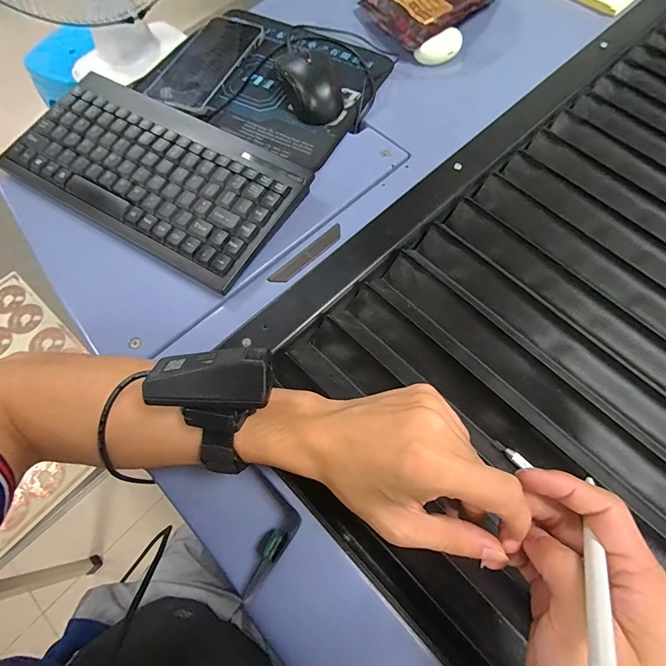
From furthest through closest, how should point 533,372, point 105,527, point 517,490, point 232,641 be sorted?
1. point 105,527
2. point 232,641
3. point 533,372
4. point 517,490

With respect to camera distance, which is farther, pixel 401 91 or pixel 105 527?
pixel 105 527

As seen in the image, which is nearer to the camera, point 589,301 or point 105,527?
point 589,301

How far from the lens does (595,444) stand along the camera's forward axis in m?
0.290

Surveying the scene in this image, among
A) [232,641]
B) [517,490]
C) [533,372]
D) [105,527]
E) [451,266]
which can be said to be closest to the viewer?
[517,490]

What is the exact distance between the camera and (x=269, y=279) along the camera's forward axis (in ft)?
1.108

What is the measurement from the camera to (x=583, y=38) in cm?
46.3

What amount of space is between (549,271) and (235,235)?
29.2 centimetres

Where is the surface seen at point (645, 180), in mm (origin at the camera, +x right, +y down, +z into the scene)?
(327, -158, 383)

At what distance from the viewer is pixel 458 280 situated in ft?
1.130

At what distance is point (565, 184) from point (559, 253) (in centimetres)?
8.1

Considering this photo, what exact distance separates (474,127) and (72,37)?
4.987 feet

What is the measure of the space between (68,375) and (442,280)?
30.4 centimetres

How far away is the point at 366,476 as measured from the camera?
0.645 feet

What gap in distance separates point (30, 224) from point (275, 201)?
0.256m

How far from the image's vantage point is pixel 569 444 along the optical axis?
0.278m

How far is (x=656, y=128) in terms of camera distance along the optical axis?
40.4cm

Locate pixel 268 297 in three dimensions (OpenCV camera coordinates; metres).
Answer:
(-0.056, -0.031, 0.331)

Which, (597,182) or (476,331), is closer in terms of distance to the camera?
(476,331)

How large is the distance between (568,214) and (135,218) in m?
0.415

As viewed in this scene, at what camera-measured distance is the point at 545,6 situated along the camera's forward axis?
490 millimetres

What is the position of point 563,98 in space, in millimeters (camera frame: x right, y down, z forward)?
(263, -265, 423)

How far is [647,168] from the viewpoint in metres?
0.386
